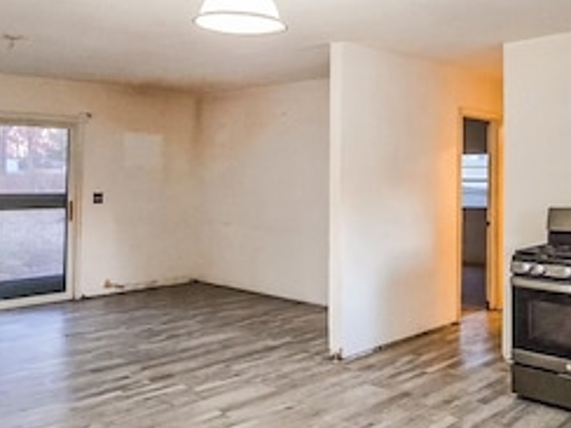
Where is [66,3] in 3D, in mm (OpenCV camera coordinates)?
(-1280, -1245, 3786)

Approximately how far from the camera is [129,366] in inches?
185

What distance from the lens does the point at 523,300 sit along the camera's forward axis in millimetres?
3910

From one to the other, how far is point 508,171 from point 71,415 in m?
3.29

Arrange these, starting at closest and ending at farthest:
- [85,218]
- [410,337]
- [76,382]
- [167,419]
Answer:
1. [167,419]
2. [76,382]
3. [410,337]
4. [85,218]

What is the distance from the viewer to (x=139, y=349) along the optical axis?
5119mm

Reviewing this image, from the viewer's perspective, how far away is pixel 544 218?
443cm

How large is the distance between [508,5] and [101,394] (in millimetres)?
3386

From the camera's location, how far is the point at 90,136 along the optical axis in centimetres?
715

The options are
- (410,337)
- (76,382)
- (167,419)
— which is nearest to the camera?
(167,419)

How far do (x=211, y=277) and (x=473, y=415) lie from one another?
4.75m

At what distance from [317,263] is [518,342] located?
3.12 meters

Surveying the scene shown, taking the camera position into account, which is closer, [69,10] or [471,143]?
[69,10]

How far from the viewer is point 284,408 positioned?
151 inches

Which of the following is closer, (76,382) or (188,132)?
(76,382)

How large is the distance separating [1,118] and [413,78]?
4.07 metres

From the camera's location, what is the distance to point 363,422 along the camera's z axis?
11.9 ft

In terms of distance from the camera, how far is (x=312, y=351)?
5.01 metres

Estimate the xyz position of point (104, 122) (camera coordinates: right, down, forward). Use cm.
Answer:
(-201, -103, 725)

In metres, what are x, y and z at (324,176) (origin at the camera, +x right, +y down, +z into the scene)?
(0.42, -0.40, 6.70)

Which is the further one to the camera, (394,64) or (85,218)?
(85,218)

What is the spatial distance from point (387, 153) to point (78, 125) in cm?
366

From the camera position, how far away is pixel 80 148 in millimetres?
7067
